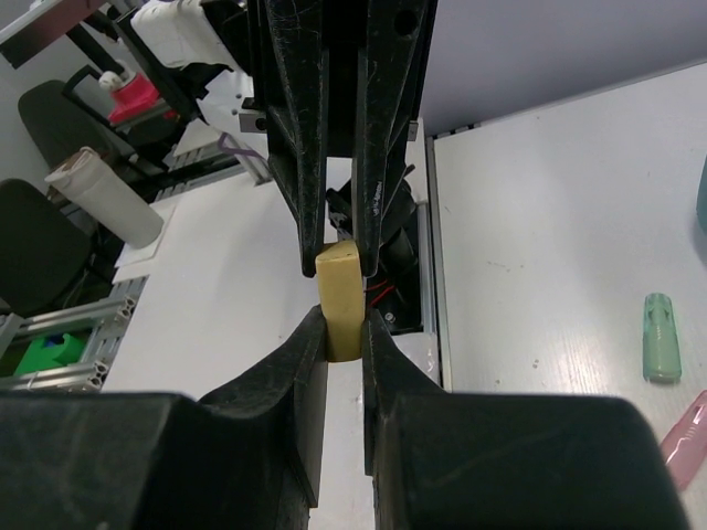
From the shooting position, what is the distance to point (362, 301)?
0.129 metres

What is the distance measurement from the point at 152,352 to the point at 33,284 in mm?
1262

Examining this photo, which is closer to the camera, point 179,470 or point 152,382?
point 179,470

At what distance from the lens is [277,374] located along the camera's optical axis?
0.086 m

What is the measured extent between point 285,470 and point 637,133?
2.039ft

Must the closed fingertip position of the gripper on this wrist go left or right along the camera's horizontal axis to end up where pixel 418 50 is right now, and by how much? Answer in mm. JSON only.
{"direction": "right", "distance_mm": 25}

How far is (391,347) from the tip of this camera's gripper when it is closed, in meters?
0.046

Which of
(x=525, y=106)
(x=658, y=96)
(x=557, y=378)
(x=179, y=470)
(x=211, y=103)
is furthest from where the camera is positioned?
(x=525, y=106)

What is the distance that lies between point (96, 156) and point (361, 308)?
31.34 inches

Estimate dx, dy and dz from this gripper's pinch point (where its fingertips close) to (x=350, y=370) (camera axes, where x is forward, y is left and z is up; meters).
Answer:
(0.341, 0.008, -0.103)

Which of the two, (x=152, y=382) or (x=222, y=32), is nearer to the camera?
(x=222, y=32)

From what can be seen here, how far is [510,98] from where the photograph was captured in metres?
0.679

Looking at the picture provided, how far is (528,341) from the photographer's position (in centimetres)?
43.5

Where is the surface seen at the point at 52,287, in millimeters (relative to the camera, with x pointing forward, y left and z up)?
(1608, 1165, -97)

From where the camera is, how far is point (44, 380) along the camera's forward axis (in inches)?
27.39

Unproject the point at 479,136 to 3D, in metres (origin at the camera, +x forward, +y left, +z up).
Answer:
(0.651, -0.176, 0.189)

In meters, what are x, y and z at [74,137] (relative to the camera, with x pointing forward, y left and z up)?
(2.092, 1.408, 0.608)

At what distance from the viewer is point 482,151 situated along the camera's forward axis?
62.8 cm

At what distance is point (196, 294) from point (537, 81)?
0.623m

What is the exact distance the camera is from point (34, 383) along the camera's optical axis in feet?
2.292

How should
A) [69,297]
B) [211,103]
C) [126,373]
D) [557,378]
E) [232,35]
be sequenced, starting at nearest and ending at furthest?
[232,35] < [557,378] < [211,103] < [126,373] < [69,297]

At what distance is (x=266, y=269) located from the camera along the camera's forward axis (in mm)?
653

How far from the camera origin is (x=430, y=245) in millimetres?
558

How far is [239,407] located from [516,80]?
2.323 ft

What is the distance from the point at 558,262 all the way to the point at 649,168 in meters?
0.164

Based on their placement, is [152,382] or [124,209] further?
[124,209]

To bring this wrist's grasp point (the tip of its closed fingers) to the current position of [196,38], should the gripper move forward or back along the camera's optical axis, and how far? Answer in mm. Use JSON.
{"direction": "forward", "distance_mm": 211}
